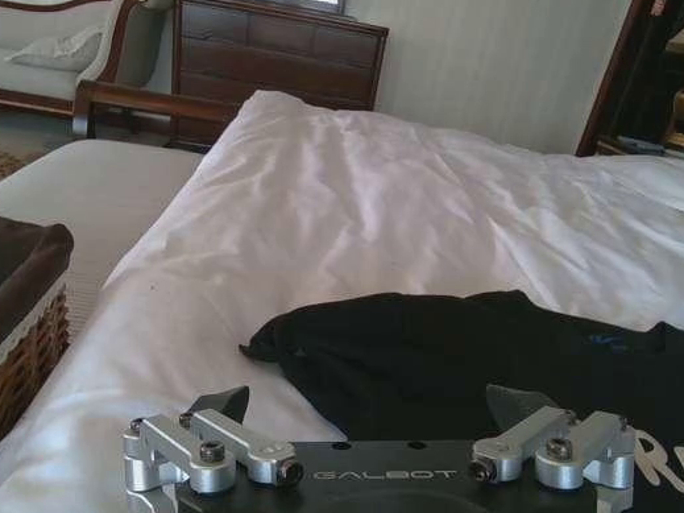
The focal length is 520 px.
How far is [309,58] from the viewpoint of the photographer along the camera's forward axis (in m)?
2.865

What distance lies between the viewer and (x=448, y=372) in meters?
0.413

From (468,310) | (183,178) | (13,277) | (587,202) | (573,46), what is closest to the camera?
(13,277)

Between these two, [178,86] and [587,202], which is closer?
[587,202]

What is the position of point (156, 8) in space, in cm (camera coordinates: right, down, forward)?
(-93.3, -124.1, 263.7)

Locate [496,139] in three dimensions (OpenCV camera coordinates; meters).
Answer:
(1.055, -0.802, 3.595)

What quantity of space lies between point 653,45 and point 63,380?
386.1 centimetres

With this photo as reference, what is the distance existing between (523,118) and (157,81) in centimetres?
237.1

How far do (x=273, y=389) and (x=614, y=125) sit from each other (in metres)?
3.751

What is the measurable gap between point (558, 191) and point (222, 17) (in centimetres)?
225.1

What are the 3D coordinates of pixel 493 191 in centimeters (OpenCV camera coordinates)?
(29.5, -12.5, 101.8)

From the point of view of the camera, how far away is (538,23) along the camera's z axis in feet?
10.862

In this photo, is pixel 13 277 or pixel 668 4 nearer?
pixel 13 277

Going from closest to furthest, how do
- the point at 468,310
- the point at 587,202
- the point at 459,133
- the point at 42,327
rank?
the point at 42,327, the point at 468,310, the point at 587,202, the point at 459,133

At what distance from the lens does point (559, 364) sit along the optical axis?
45.6cm

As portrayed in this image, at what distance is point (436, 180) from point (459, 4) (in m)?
2.736

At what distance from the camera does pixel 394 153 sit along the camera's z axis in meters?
1.121

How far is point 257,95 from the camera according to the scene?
141.9cm

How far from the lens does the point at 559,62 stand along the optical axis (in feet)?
11.200

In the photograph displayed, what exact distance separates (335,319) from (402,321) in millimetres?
66

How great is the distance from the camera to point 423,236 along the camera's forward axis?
700mm

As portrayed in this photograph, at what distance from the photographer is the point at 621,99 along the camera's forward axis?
3.406 metres

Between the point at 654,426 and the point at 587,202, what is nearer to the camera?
the point at 654,426
